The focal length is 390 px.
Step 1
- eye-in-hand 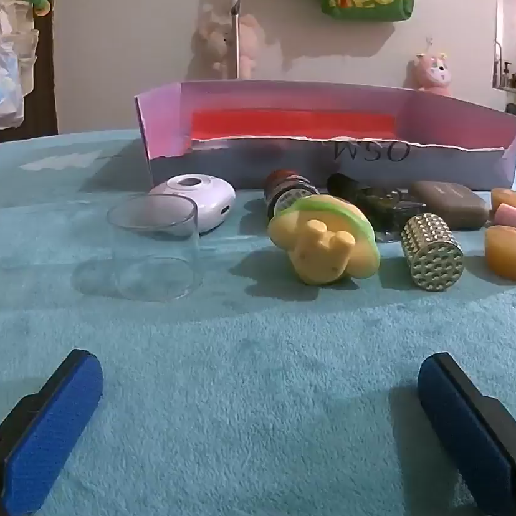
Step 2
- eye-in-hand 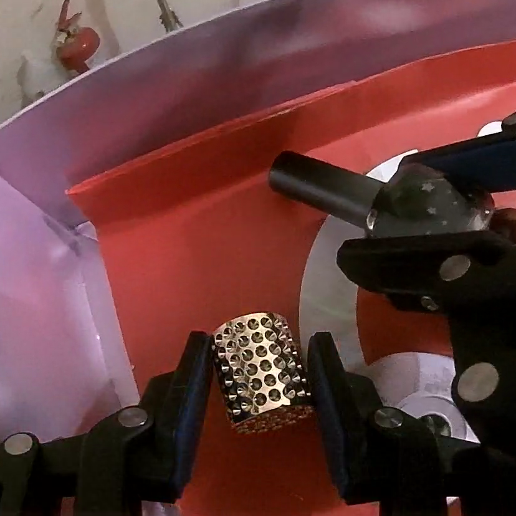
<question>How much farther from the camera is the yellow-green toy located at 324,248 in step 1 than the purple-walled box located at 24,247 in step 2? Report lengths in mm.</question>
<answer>24 mm</answer>
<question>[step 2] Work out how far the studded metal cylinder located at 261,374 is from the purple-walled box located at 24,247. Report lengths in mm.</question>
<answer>89 mm</answer>
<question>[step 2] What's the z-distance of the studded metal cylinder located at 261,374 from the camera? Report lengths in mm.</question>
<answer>108 mm</answer>
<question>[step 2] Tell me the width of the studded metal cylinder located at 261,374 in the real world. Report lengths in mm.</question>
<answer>26 mm</answer>
